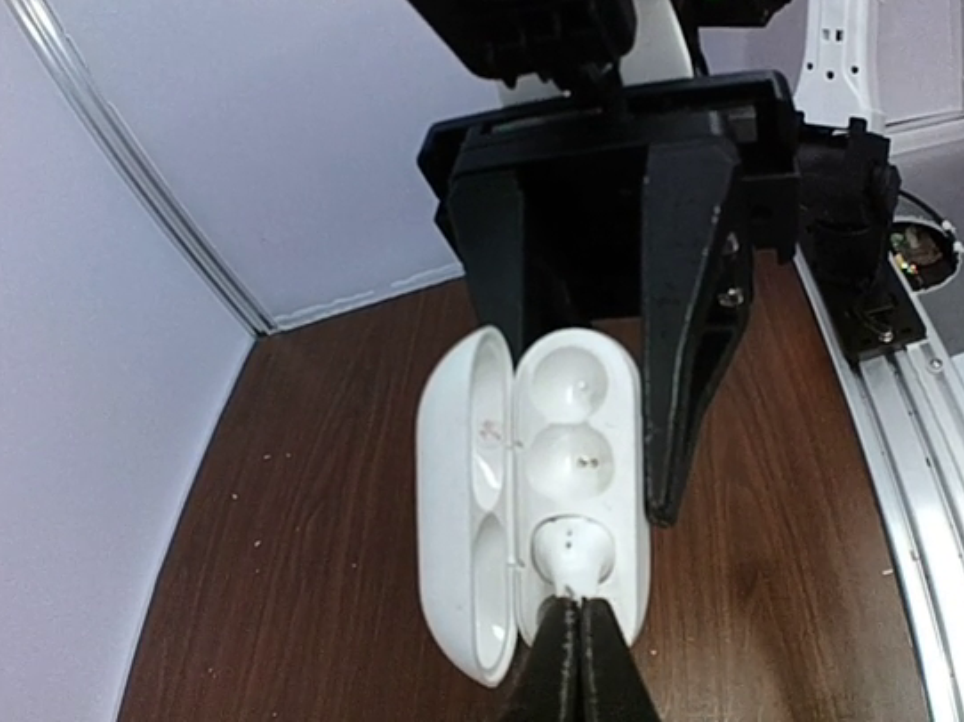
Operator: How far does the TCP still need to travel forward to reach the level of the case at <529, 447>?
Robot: 0.026 m.
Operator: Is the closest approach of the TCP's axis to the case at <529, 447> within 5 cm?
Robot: Yes.
